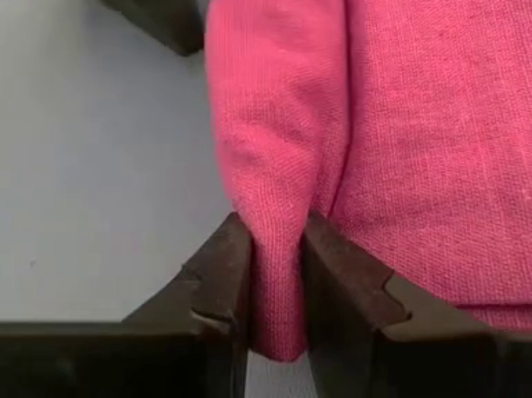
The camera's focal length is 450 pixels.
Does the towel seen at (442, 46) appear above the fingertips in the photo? Yes.
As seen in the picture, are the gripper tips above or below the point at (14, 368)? Above.
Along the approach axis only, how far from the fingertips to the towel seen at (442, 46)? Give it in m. 0.009 metres.
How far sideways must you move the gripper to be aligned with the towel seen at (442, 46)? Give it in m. Right 0.038 metres.
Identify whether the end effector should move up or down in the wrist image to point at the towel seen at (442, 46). Up.
